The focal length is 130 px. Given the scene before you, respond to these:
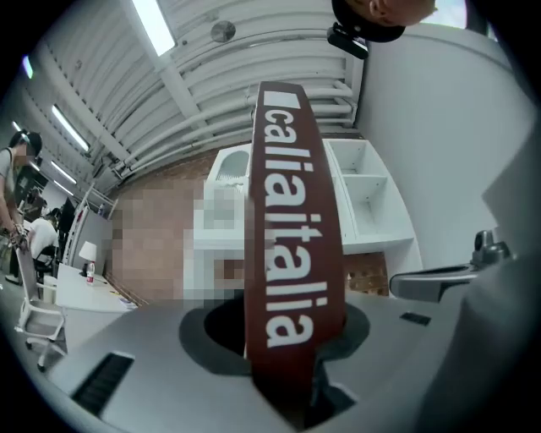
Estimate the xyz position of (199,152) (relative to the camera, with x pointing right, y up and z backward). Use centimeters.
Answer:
(-95.7, 84.5, -147.2)

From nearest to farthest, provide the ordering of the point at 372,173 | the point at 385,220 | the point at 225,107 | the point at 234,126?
the point at 385,220, the point at 372,173, the point at 225,107, the point at 234,126

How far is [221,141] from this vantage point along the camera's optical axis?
136.3cm

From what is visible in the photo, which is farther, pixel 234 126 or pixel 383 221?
pixel 234 126

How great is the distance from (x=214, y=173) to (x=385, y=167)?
949 millimetres

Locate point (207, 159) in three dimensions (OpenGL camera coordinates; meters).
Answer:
(-0.746, 0.667, -1.345)

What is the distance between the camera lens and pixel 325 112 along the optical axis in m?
0.95

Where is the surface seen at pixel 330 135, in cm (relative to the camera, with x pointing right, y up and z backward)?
(63.9, 86.5, -117.2)

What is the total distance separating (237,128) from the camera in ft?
4.03

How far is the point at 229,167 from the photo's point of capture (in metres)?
0.70

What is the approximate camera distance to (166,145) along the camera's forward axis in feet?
4.22

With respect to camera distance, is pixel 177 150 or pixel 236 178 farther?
pixel 177 150

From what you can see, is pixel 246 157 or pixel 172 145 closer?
pixel 246 157

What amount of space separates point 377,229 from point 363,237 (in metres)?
0.34

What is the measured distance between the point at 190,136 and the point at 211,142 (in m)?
0.27

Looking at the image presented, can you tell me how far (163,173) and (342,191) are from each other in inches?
85.65

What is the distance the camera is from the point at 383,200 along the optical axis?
1.801ft

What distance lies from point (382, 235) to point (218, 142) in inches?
68.87

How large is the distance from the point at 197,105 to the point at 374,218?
217.0 centimetres

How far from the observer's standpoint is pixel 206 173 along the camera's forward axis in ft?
4.00

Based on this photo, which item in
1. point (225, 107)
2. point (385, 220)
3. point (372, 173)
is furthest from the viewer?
point (225, 107)

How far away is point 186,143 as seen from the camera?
51.87 inches

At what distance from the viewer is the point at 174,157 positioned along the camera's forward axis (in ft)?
5.01
